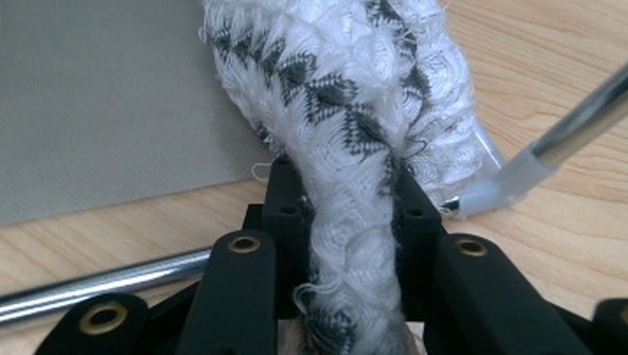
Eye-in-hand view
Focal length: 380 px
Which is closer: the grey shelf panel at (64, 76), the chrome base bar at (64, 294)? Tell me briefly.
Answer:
Should be the chrome base bar.
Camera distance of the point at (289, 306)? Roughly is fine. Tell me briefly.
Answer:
Roughly 8 cm from the viewpoint.
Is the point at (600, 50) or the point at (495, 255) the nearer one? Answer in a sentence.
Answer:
That would be the point at (495, 255).
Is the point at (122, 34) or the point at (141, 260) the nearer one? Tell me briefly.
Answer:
Going with the point at (141, 260).
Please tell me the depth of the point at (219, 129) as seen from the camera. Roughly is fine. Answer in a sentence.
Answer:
It's about 14 cm away.
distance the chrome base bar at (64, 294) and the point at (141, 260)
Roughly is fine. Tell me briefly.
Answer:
Looks like 2 cm.
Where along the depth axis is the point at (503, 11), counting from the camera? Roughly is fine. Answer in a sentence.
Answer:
The depth is 20 cm.
